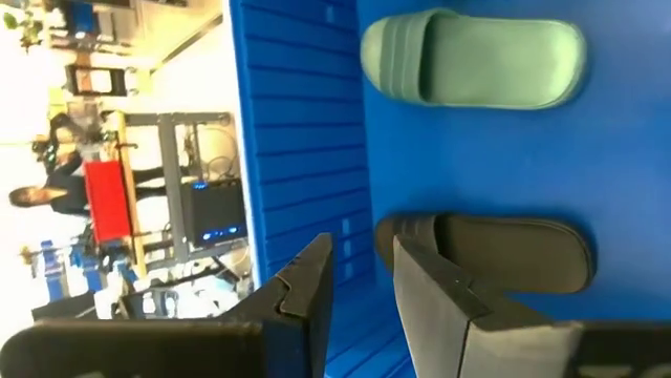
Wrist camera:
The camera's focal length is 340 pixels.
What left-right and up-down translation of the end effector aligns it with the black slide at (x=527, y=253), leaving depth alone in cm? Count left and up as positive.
(-18.5, -12.3)

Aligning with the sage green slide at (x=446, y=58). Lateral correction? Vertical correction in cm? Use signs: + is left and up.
(-10.6, 6.6)

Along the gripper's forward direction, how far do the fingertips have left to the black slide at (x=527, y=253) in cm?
20.9

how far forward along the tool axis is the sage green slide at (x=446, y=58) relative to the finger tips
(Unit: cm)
29.7

